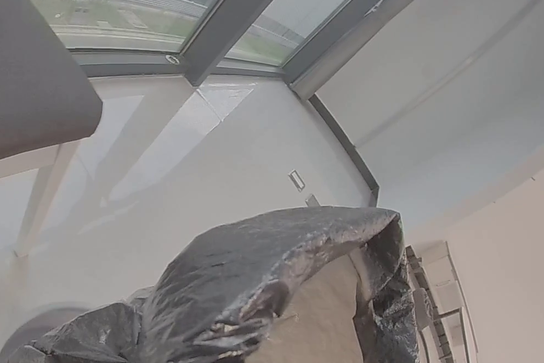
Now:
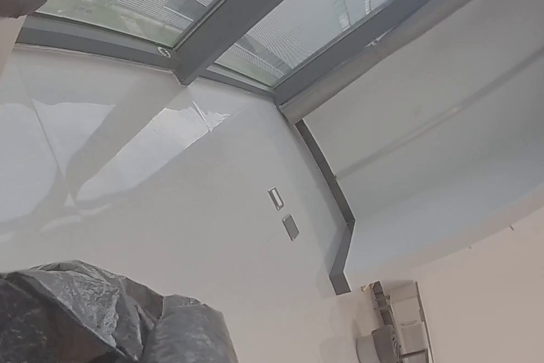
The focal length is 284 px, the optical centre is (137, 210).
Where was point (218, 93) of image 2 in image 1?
[228, 85]
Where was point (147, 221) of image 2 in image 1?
[182, 225]
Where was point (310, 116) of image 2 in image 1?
[322, 89]
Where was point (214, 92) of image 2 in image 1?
[224, 85]
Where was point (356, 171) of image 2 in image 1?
[375, 137]
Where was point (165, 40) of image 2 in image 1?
[170, 41]
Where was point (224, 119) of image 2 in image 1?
[237, 105]
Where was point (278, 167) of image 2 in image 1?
[296, 147]
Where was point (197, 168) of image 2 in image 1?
[219, 166]
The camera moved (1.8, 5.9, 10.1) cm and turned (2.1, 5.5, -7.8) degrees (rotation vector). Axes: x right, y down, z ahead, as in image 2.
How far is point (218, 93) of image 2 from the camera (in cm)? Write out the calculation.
Same point in image 1: (228, 85)
Lens distortion: too large to triangulate
Depth ≈ 146.1 cm
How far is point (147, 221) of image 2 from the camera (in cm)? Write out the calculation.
Same point in image 1: (182, 225)
Lens distortion: small
With the camera's turn undone = (182, 225) rotated by (-2.1, -5.5, 7.8) degrees = (151, 239)
Disparity in y = 239 - 221 = 18 px
Pixels from centre = 239 - 210 = 29 px
Depth = (focal length × move down - pixels from centre × move ahead) / disparity = (284 × 5.9 - 29 × 10.1) / 18 = (1675.6 - 292.9) / 18 = 1382.7 / 18 = 76.8 cm
